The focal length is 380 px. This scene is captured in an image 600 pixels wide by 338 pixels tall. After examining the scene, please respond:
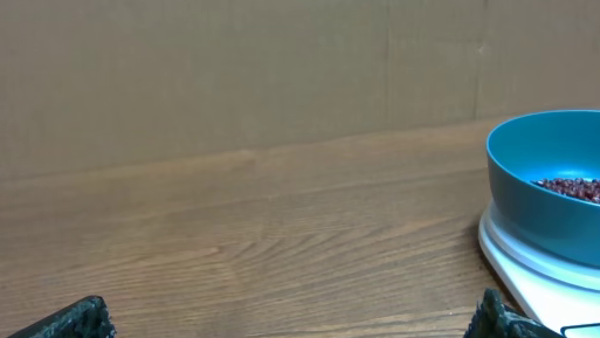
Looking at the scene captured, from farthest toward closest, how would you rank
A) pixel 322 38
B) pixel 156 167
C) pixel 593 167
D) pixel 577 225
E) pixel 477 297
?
pixel 156 167, pixel 322 38, pixel 593 167, pixel 477 297, pixel 577 225

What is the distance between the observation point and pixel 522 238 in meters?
0.29

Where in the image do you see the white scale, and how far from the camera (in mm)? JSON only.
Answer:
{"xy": [554, 288], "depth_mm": 276}

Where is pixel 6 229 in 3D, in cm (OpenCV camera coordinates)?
(-38.8, 8.0, 49.1)

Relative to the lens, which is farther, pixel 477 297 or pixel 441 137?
pixel 441 137

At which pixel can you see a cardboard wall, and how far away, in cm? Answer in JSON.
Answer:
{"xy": [271, 53], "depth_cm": 57.8}

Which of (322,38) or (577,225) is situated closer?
(577,225)

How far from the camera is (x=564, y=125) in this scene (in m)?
0.36

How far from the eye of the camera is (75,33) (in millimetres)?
550

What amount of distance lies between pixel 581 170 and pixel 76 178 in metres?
0.68

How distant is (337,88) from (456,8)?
207 millimetres

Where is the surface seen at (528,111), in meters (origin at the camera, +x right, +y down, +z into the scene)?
(0.381, -0.096, 0.638)

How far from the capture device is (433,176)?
0.49 metres

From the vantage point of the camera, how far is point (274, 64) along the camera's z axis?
586 mm

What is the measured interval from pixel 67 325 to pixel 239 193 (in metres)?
0.43

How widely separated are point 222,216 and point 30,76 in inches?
15.25

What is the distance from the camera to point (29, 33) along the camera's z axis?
0.55 meters

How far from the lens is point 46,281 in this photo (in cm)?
38.8

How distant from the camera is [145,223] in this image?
1.528 ft

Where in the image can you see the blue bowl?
(577, 194)
